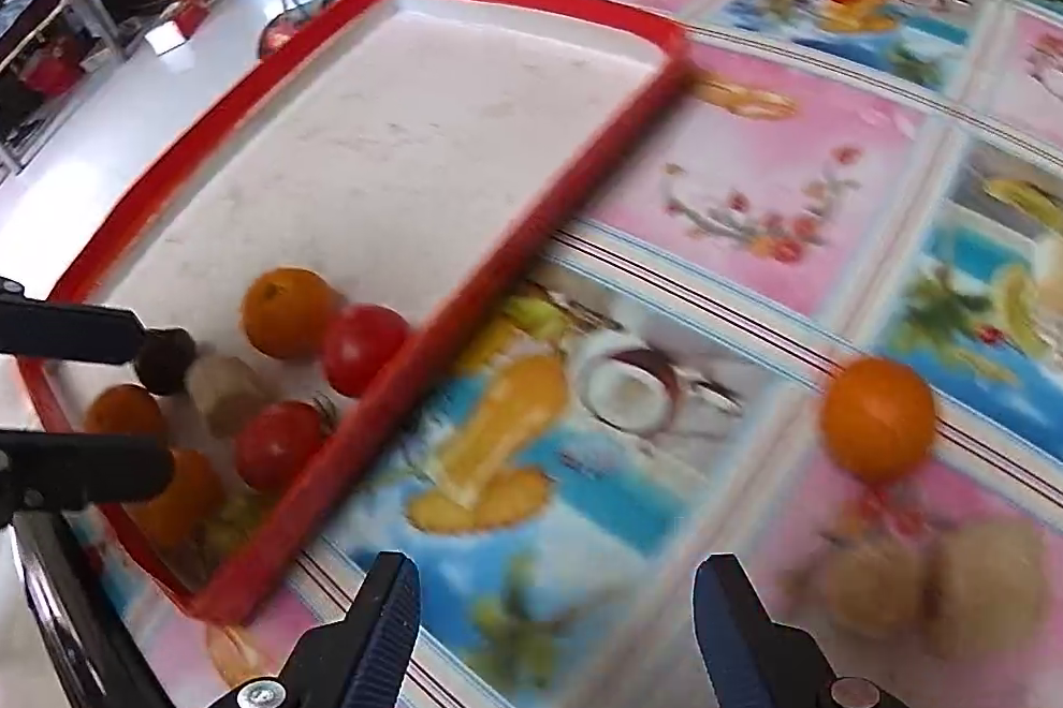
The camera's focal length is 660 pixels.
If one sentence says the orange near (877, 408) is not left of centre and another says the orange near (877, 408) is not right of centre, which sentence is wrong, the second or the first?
the second
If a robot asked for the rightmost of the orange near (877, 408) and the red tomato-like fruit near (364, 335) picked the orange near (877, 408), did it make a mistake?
no
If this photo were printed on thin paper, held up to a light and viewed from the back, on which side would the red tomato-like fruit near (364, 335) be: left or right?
right
